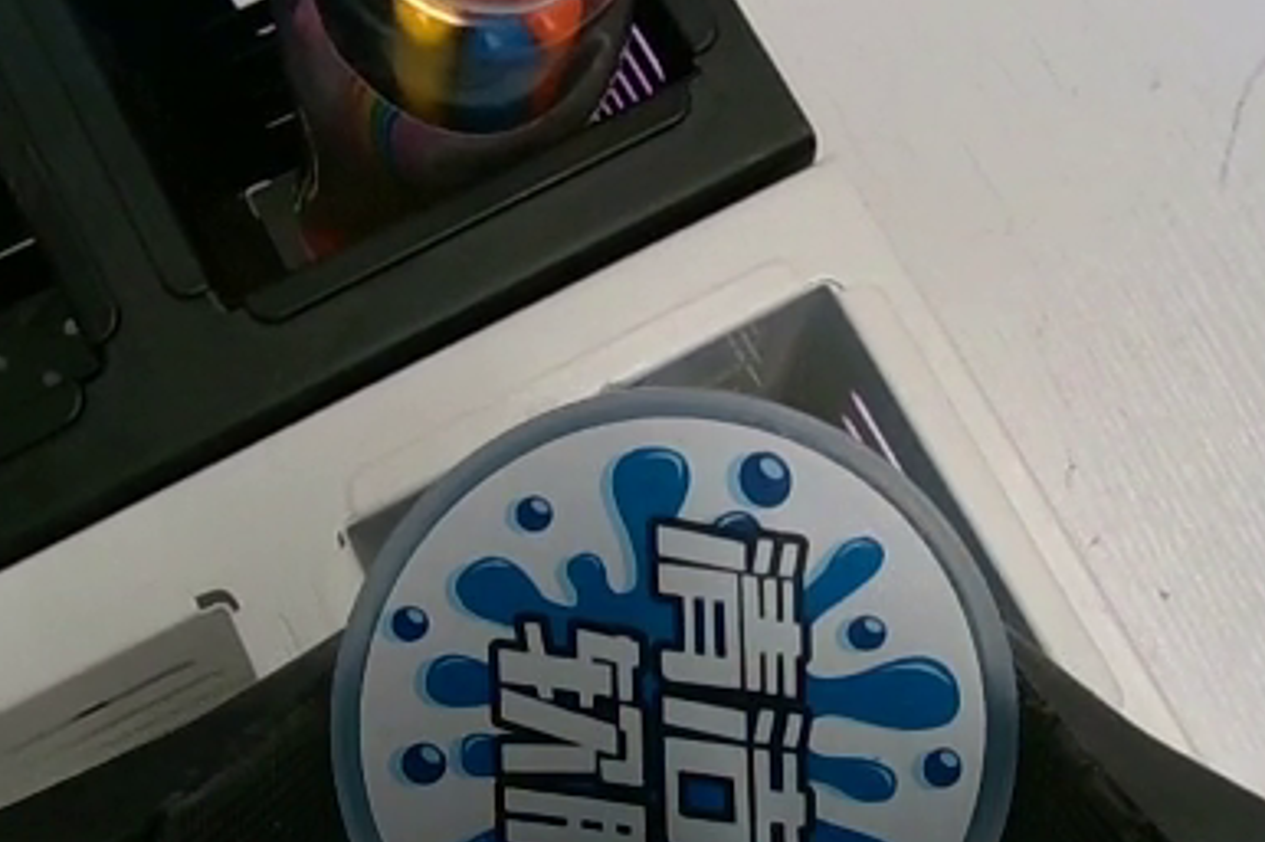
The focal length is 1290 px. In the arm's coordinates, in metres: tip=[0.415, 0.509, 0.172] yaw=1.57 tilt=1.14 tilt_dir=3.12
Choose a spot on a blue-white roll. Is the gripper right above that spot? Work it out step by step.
Blue-white roll: pixel (673, 722)
Where the gripper would land: (684, 653)
Error right in the image ≈ -0.001 m
Error up in the image ≈ -0.011 m
Image right, in the arm's axes = (cos(yaw), sin(yaw)) = (cos(1.57), sin(1.57)) = (0.001, 1.000)
Image up, in the arm's axes = (-sin(yaw), cos(yaw)) = (-1.000, 0.001)
Move = error right × image right + error up × image up = -0.001 × (0.001, 1.000) + (-0.011) × (-1.000, 0.001) = (0.011, -0.001) m
Target = tip + move = (0.415, 0.509) + (0.011, -0.001) = (0.426, 0.508) m
Length of the move = √(0.011² + (-0.001)²) = 0.011 m
Lined up (within 0.02 m)? 0.011 < 0.02, so yes
